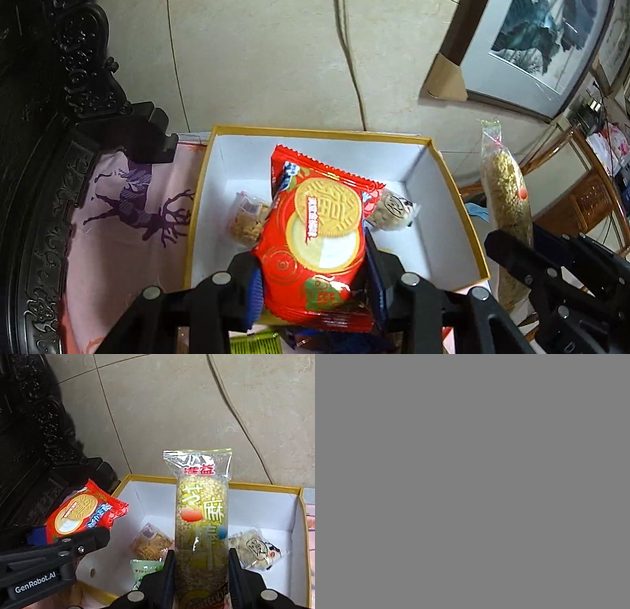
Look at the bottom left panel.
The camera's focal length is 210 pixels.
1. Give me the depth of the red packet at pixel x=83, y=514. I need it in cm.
17.6 cm
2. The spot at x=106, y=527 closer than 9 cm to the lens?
no
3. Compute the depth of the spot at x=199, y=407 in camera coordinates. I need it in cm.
41.7 cm
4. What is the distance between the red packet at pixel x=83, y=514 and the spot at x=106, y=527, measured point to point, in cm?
2.3 cm
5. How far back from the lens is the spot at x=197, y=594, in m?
0.099 m
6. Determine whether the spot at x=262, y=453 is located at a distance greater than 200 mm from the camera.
yes
